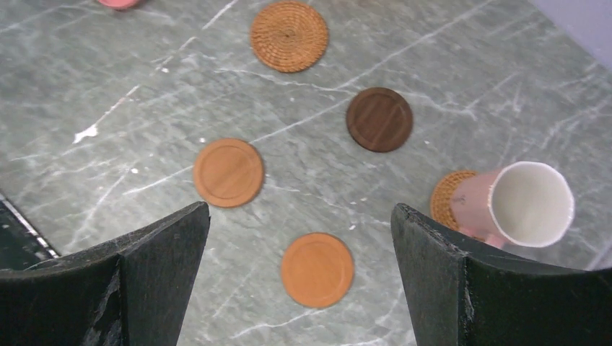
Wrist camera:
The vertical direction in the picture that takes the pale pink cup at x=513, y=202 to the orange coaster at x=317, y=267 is down.
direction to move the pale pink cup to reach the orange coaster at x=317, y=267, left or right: left
